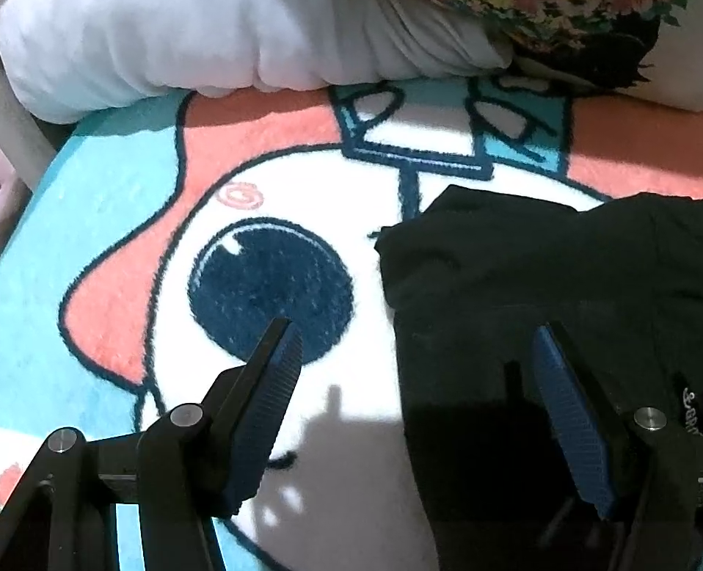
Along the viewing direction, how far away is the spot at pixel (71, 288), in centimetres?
Looks like 28.6 cm.
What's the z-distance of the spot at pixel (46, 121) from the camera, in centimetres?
I'd estimate 37.9 cm.
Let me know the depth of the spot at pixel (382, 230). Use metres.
The camera is 0.232 m from the spot at pixel (382, 230).
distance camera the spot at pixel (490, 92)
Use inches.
Depth: 11.2 in.
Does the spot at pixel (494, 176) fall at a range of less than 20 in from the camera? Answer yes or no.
Yes.
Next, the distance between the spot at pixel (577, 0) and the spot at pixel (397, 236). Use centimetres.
Roughly 15.3 cm.
